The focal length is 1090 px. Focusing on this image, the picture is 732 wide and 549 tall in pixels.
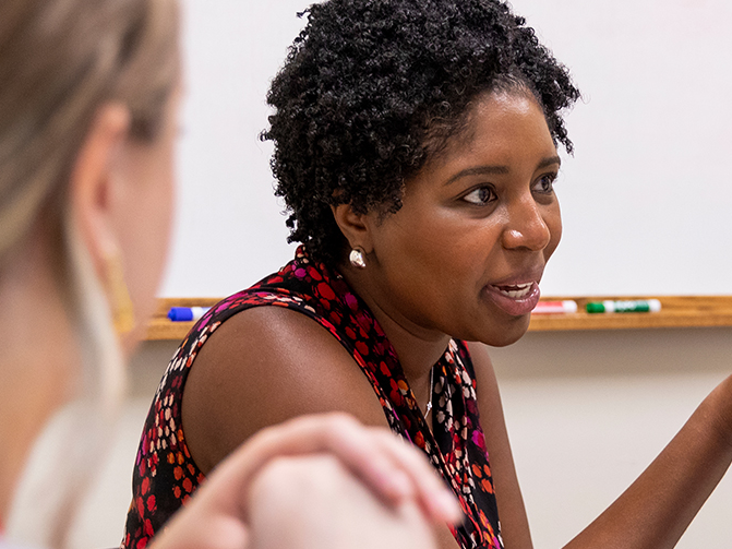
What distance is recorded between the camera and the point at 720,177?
6.74 feet

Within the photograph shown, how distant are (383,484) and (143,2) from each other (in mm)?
213

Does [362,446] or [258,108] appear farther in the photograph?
[258,108]

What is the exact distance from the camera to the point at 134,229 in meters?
0.47

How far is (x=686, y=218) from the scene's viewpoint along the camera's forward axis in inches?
79.8

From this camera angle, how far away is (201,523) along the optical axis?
49 cm

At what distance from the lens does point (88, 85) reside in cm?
41

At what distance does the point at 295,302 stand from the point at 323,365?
9 cm

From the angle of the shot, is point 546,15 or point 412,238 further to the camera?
point 546,15

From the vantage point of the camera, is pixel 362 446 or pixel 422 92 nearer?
pixel 362 446

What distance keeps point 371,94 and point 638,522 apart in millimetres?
525

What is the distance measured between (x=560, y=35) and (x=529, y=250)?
2.87 ft

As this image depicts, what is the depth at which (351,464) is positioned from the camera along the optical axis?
44cm

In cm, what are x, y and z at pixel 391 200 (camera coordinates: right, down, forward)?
(3, -8, 118)

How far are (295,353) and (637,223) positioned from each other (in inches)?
43.0

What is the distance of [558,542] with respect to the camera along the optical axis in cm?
196

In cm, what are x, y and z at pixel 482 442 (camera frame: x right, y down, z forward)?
(15, 21, 136)

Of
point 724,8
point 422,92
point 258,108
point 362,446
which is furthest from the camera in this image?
point 724,8

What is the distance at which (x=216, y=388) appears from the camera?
1074 mm

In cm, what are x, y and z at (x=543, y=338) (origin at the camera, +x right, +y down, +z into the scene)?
(32, 12, 193)

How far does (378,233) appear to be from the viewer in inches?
47.5

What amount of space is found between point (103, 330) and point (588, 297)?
159cm

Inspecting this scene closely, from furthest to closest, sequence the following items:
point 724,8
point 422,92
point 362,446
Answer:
point 724,8, point 422,92, point 362,446
